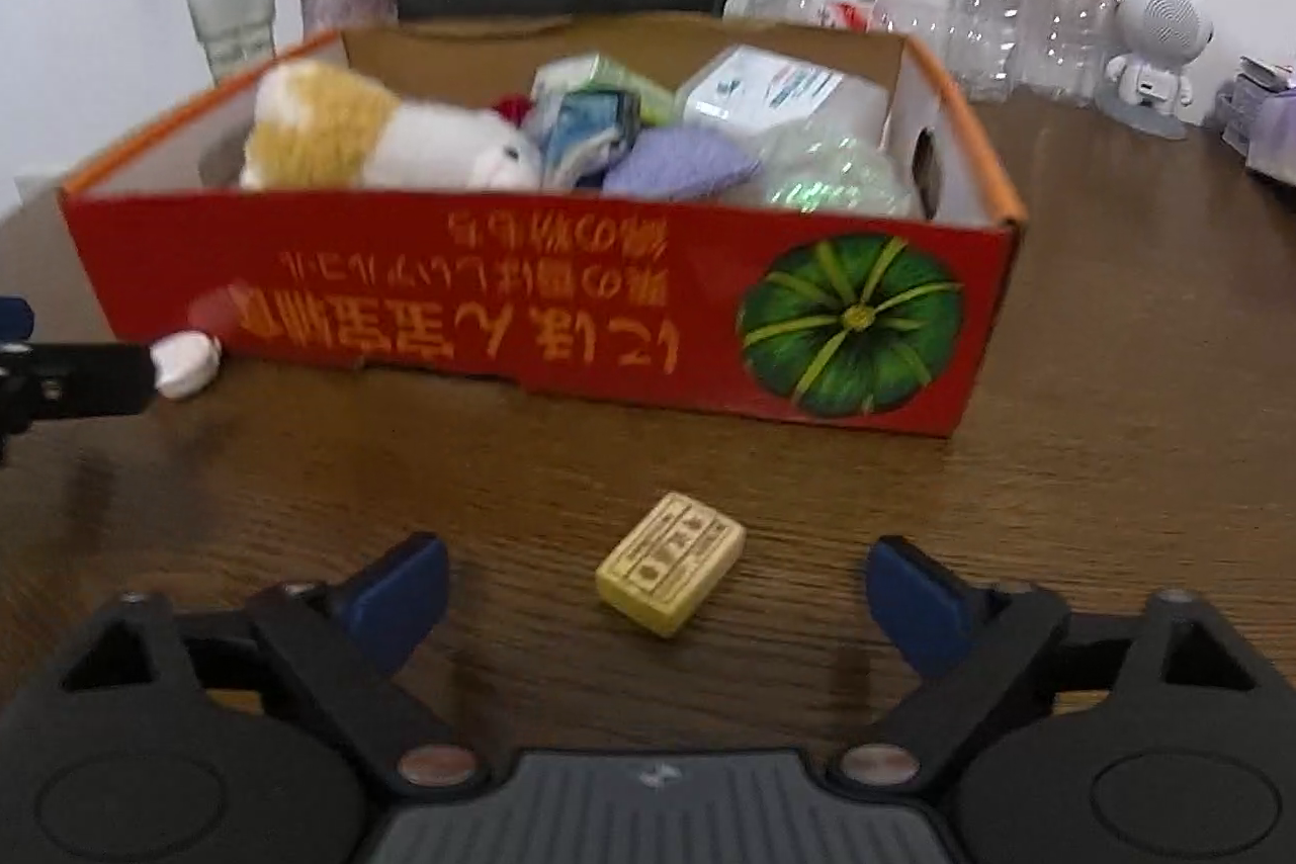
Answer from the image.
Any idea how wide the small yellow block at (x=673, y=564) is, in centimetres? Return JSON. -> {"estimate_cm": 2.4}
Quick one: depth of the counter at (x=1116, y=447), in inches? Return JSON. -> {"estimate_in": 8.5}
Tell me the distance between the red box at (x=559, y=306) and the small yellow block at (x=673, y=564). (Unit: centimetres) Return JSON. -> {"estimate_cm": 8.0}
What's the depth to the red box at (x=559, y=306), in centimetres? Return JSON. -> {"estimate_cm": 20.9}
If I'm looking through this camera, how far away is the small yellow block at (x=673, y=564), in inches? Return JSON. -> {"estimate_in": 6.7}
